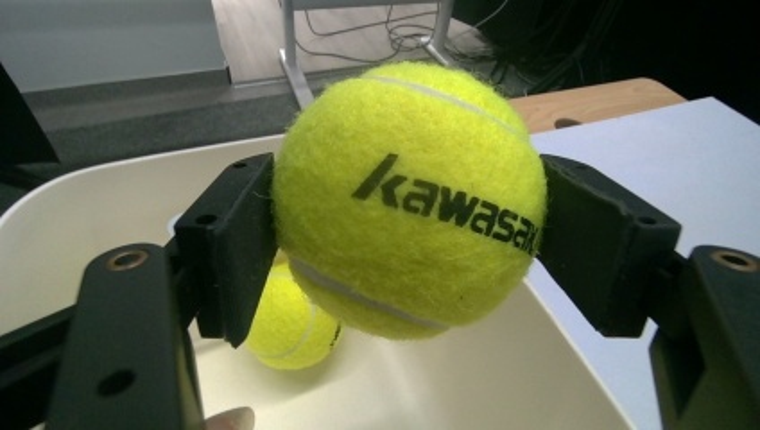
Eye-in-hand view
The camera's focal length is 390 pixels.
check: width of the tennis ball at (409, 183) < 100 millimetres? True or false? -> true
